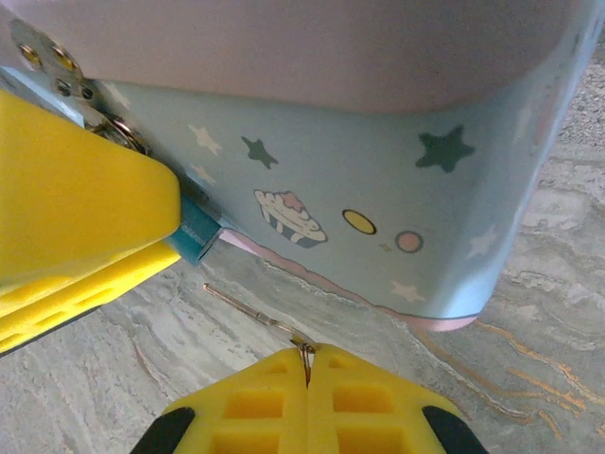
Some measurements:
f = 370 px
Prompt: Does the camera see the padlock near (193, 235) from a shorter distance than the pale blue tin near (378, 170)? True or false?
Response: False

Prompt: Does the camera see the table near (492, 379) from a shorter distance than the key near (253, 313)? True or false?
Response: True

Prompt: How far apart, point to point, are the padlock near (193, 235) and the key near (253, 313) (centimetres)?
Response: 8.4 cm

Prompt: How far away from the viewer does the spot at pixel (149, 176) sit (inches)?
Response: 3.1 in

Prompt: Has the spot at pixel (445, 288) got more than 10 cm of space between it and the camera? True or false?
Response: False

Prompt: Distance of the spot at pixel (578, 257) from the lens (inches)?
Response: 4.9 in

